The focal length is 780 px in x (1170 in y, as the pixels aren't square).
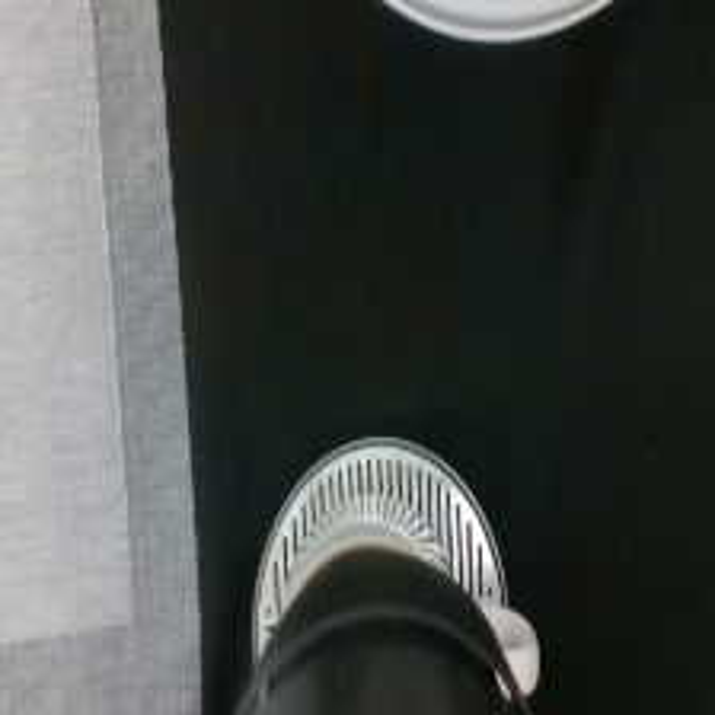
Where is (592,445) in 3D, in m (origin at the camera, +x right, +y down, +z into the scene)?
(0.136, 0.035, 0.481)

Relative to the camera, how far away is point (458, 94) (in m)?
0.482

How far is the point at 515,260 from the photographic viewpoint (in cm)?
48.2

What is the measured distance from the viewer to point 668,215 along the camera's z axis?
0.480 m

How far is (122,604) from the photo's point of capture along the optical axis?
1.600ft

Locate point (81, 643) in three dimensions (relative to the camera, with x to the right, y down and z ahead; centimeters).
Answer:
(-17.7, 11.7, 48.8)

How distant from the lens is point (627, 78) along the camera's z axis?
0.480 m

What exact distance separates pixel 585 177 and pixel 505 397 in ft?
0.334

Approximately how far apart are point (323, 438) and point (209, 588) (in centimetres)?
9.4

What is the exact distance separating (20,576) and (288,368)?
18.6cm

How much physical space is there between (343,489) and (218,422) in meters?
0.086

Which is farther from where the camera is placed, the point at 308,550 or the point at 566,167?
the point at 566,167

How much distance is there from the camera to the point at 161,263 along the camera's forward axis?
486 mm

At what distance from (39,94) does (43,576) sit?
19.8cm

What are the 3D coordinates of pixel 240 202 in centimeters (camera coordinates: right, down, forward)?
(-7.9, -6.4, 48.5)

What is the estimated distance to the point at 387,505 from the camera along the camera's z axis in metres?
0.453

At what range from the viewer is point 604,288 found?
481mm

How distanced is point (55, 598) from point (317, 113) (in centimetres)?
25.7

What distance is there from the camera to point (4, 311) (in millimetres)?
488

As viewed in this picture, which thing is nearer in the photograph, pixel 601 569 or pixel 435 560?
pixel 435 560
